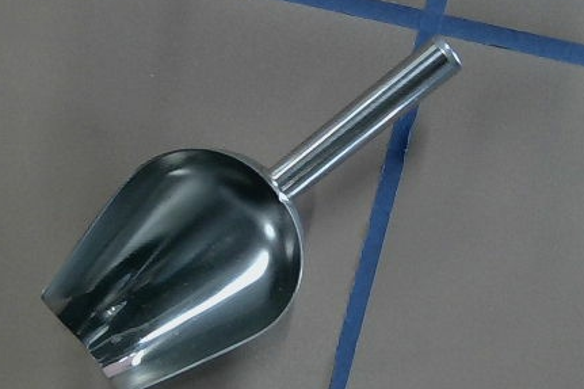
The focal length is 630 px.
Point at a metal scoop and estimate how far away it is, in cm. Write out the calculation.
Position in the image: (182, 263)
Opposite edges: (84, 345), (452, 47)
Apparent size = sqrt((452 - 84)^2 + (345 - 47)^2) = 474 px
Actual size ≈ 23.2 cm
Depth = focal length * actual size / apparent size = 630 * 23.2 / 474 = 30.8 cm
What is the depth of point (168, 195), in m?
0.297
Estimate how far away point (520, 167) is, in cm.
31.5
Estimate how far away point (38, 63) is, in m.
0.331
